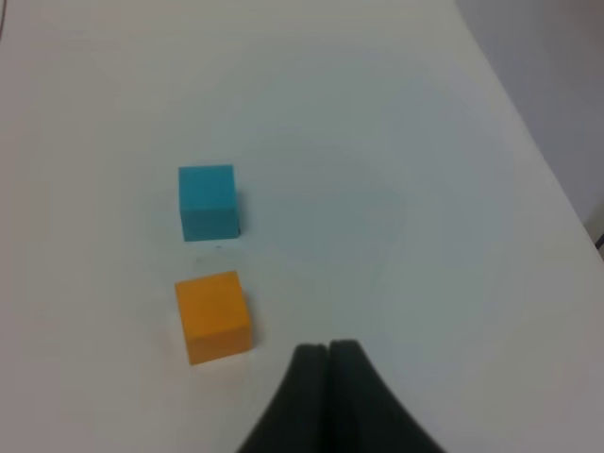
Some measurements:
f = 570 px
Measuring in pixels up from the bottom edge of the photo, is the blue cube at <206, 188> at a greater height than the small plain orange cube at <217, 325>?
Answer:
Yes
Moving sideways, through which edge could the blue cube at <206, 188> leave the frame after the shorter trip: right or left?
Answer:
Left
